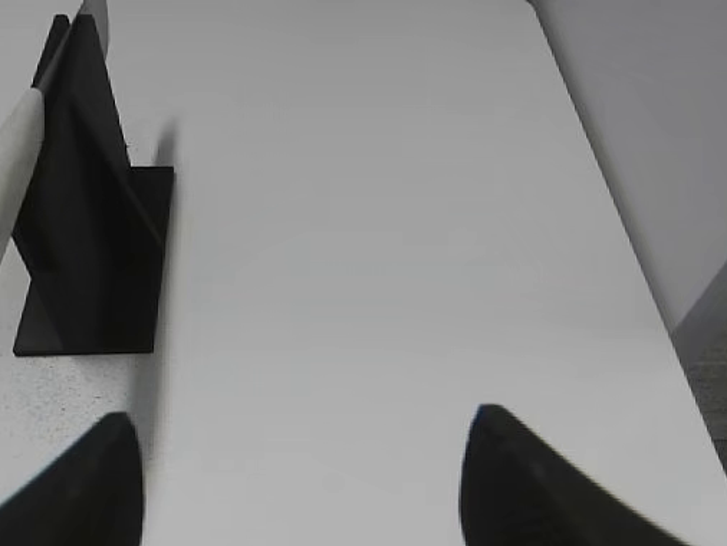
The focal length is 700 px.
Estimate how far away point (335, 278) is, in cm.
44.5
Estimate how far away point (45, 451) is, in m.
0.371
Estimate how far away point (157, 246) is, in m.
0.447
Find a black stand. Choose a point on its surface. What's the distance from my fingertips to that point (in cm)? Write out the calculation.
Where the fingertips would meet: pixel (306, 466), depth ≈ 12.1 cm
Black stand: pixel (95, 214), depth ≈ 39.5 cm
Forward = object depth - fingertip depth = 39.5 - 12.1 = 27.4 cm
Right of the fingertips ≈ -12.1 cm
Down from the fingertips ≈ -8.3 cm
Distance = √(forward² + right² + down²) = √(27.4² + (-12.1)² + (-8.3)²) = 31.1 cm
